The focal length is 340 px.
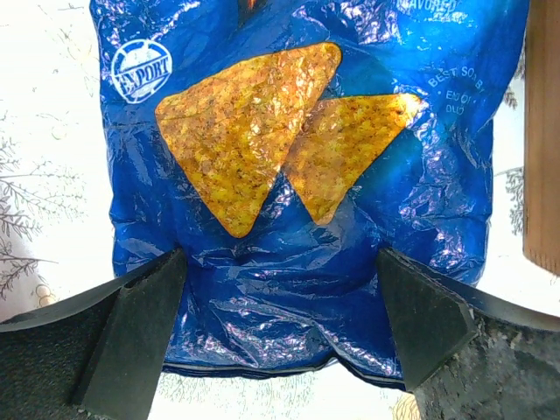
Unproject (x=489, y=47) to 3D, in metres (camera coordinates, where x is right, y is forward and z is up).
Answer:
(0.073, 0.119, 0.059)

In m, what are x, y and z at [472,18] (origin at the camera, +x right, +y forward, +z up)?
(0.064, 0.114, 0.066)

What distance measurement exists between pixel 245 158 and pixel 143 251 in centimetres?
5.9

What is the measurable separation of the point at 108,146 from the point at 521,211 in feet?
0.589

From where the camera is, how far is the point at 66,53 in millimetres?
161

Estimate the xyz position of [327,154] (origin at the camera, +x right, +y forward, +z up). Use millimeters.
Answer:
(16, 124, 21)

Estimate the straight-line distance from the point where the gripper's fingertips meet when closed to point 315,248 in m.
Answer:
0.025

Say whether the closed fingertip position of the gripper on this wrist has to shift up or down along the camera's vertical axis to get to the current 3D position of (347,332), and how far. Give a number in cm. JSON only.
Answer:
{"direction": "down", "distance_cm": 2.6}

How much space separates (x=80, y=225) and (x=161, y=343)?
0.093m

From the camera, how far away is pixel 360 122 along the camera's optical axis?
0.121m

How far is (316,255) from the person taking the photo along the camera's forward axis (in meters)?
0.128

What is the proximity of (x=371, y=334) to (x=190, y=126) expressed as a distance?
0.103 meters

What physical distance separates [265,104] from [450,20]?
0.068 m

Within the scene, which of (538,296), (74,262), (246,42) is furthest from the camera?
(74,262)

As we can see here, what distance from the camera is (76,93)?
16.3 cm

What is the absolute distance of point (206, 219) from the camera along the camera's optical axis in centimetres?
13.0

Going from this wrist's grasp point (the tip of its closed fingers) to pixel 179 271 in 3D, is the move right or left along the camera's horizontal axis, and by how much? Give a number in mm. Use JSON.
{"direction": "left", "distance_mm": 41}

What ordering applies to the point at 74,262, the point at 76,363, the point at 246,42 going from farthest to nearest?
the point at 74,262, the point at 246,42, the point at 76,363

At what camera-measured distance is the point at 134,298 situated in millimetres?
98

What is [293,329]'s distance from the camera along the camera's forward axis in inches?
5.30

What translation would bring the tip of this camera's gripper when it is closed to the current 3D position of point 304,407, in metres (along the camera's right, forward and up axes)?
(0.012, 0.030, -0.083)

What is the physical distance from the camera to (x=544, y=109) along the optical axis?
0.136m

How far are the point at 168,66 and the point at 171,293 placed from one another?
0.086 metres

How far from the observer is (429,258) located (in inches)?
5.03

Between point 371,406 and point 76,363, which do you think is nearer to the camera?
point 76,363

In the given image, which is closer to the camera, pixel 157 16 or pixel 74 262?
pixel 157 16
